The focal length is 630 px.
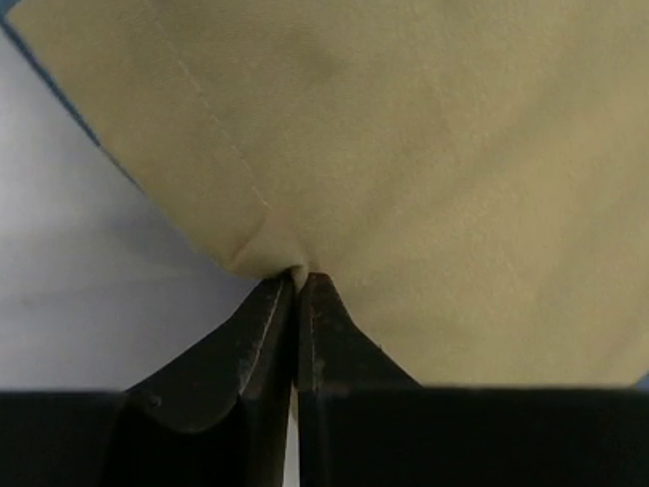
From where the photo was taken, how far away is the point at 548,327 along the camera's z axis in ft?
0.600

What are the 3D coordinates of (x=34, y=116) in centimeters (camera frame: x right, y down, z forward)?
(-5.4, -2.4, 11.4)

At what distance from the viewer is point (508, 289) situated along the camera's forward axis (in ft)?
0.564

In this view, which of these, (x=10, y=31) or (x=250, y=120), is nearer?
(x=10, y=31)

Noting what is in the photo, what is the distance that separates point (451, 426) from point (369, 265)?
0.118m

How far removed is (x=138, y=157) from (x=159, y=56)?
2.0 centimetres

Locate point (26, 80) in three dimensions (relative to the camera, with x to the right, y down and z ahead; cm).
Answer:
(-5.4, -3.0, 11.1)

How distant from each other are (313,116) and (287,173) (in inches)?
0.54

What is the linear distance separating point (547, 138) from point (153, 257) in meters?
0.102

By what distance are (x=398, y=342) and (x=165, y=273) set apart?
0.063 meters

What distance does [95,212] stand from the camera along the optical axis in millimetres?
123

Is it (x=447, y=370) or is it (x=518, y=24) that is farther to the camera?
(x=447, y=370)

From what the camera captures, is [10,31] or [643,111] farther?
[643,111]

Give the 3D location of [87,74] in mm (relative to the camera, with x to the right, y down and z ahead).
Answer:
(-44, -32, 115)

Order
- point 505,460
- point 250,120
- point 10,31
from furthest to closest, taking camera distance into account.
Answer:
1. point 250,120
2. point 10,31
3. point 505,460

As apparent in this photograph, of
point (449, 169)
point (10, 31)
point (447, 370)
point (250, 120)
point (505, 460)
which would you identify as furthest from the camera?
point (447, 370)

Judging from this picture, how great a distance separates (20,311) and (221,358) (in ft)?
0.182

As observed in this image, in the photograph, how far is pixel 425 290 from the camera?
161 millimetres

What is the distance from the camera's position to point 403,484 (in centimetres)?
3.2

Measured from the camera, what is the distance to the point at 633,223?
0.182m

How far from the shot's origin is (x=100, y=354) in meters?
0.134

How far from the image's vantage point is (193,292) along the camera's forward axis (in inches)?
5.39

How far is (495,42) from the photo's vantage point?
0.473 ft
